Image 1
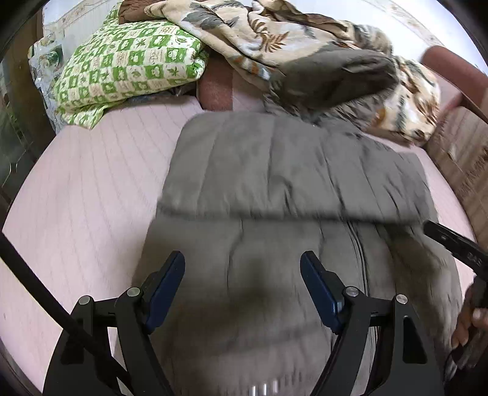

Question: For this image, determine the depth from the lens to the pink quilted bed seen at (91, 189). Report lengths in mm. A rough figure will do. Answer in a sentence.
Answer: The depth is 249 millimeters.

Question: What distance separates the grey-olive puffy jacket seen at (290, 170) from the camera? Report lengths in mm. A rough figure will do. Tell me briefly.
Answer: Estimated at 197 millimeters.

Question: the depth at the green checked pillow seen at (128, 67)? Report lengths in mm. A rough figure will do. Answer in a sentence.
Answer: The camera is 273 millimeters from the green checked pillow seen at (128, 67).

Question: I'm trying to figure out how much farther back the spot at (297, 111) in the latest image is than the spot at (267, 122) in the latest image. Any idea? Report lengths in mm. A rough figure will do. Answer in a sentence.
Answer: The spot at (297, 111) in the latest image sits 87 millimeters further back.

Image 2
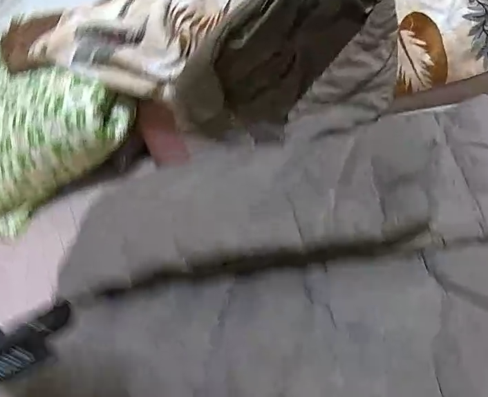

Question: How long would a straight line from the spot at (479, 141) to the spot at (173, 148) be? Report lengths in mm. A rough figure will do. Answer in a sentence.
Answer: It comes to 507 millimeters.

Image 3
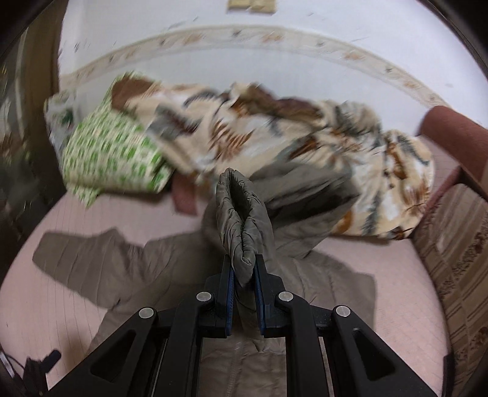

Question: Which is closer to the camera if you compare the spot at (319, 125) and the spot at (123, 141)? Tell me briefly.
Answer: The spot at (123, 141), it seems.

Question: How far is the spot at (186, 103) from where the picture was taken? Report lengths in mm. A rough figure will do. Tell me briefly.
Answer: Roughly 480 millimeters from the viewpoint.

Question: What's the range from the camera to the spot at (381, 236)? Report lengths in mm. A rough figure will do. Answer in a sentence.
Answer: The spot at (381, 236) sits about 412 millimeters away.

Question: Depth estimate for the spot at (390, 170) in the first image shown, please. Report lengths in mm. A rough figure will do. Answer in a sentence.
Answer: It's roughly 217 millimeters from the lens.

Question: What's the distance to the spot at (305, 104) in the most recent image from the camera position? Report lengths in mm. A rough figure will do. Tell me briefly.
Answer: Roughly 453 millimeters from the viewpoint.

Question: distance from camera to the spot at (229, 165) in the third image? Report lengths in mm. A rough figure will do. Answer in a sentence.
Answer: It's roughly 442 millimeters from the lens.

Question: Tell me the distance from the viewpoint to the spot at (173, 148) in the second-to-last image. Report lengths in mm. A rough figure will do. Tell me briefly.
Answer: Estimated at 724 millimeters.

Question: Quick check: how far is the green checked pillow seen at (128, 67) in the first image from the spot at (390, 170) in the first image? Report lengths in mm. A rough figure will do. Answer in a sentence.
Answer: It comes to 542 millimeters.

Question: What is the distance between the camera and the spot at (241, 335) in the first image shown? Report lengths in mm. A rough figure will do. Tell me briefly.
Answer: Roughly 133 millimeters.

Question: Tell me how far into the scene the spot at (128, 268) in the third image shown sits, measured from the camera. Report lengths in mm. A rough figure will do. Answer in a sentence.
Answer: The depth is 308 millimeters.

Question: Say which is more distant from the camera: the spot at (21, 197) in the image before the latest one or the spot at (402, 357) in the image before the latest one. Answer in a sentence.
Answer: The spot at (21, 197) in the image before the latest one is the more distant one.

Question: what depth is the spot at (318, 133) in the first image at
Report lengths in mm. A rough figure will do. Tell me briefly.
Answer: 251 millimeters or so.

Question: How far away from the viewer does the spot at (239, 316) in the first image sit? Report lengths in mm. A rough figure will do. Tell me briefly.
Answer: Approximately 144 millimeters.

